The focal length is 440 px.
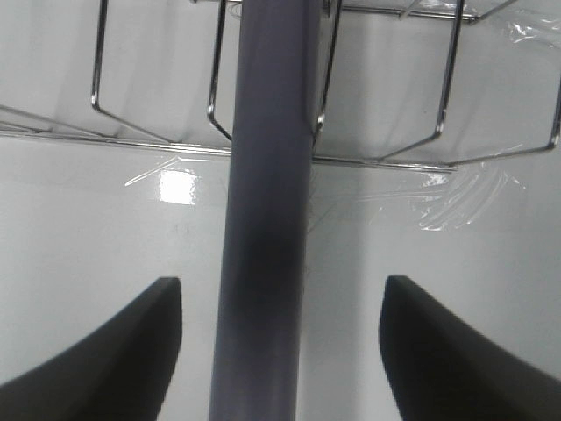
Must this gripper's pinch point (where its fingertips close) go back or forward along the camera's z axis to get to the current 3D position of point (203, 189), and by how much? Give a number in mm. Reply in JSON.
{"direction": "forward", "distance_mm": 129}

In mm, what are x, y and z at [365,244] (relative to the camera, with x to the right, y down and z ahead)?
(48, 28, 248)

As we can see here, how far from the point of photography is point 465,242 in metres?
0.246

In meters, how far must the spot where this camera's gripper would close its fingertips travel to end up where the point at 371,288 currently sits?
0.141

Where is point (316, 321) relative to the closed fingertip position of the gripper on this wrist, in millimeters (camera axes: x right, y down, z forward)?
(20, 41, 132)

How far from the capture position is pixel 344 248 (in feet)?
0.815

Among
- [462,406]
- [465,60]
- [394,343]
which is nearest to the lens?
[462,406]

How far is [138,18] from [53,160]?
93 mm

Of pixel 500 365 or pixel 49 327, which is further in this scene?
pixel 49 327

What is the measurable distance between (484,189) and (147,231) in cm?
19.0

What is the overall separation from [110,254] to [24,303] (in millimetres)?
58

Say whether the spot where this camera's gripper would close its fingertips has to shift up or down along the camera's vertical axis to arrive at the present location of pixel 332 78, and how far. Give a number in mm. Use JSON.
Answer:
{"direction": "up", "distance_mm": 96}

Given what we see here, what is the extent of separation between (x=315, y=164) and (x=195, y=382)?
144 millimetres

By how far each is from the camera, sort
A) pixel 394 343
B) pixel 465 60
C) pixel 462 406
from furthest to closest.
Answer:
pixel 465 60, pixel 394 343, pixel 462 406

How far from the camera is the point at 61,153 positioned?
0.820 feet

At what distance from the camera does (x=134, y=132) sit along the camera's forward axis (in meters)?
0.248

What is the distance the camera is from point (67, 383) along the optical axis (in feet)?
0.227

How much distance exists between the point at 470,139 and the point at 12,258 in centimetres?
26.6

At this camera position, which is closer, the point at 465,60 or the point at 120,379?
the point at 120,379

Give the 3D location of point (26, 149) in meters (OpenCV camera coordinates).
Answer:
(-0.143, -0.026, 0.250)

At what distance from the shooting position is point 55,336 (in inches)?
10.11

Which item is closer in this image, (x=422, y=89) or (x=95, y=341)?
(x=95, y=341)

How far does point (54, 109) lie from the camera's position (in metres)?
0.248

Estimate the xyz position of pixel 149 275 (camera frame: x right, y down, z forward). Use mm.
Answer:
(-76, 46, 254)

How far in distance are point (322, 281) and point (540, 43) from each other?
0.571 ft

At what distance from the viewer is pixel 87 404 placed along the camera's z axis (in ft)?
0.209

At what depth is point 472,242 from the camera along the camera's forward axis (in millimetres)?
246
